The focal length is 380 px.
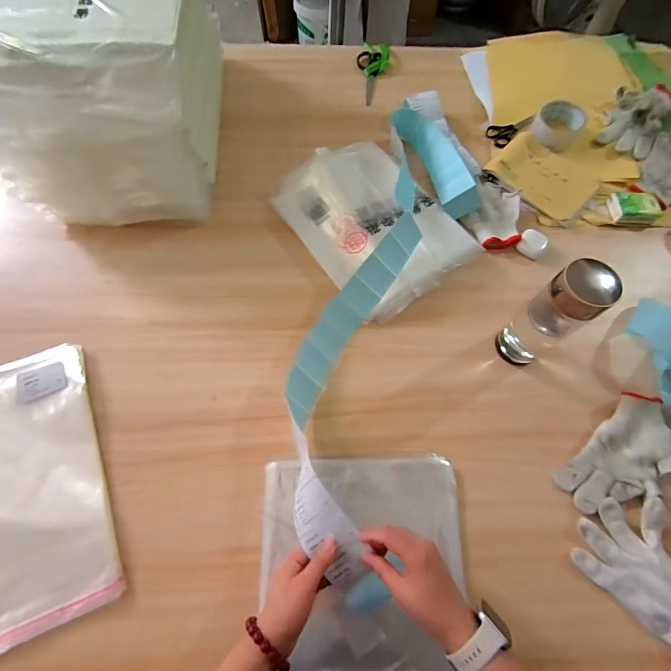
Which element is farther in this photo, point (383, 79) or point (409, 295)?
point (383, 79)

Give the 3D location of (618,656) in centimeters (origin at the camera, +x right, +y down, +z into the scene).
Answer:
(32.0, 36.2, 42.4)

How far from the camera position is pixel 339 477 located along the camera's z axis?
49.9cm

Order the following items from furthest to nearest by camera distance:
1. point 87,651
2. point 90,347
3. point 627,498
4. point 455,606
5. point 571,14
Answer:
point 571,14 → point 90,347 → point 627,498 → point 87,651 → point 455,606

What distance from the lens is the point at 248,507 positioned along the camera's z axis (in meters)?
0.48

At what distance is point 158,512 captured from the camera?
47.5cm

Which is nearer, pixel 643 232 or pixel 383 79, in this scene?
pixel 643 232

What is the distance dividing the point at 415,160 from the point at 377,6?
158.6cm

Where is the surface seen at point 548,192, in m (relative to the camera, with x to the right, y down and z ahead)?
(0.394, -0.265, 0.695)

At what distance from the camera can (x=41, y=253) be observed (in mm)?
639

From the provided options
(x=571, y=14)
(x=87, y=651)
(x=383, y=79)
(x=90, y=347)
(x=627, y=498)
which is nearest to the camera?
(x=87, y=651)

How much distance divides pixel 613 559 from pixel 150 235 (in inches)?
32.06

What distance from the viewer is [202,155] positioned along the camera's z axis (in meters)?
0.64

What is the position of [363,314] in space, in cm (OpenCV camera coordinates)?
(4.4, -3.3, 58.3)

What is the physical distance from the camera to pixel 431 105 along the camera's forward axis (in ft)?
2.39

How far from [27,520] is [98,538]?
0.311 ft

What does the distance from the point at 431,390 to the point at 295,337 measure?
0.22 m

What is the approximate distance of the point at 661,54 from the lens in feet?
2.86

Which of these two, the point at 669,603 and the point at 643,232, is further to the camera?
the point at 643,232

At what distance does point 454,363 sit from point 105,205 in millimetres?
611

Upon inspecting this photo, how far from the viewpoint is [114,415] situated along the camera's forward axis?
526 mm

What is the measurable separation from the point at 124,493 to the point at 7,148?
19.70 inches

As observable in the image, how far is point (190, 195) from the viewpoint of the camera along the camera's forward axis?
1.989 feet
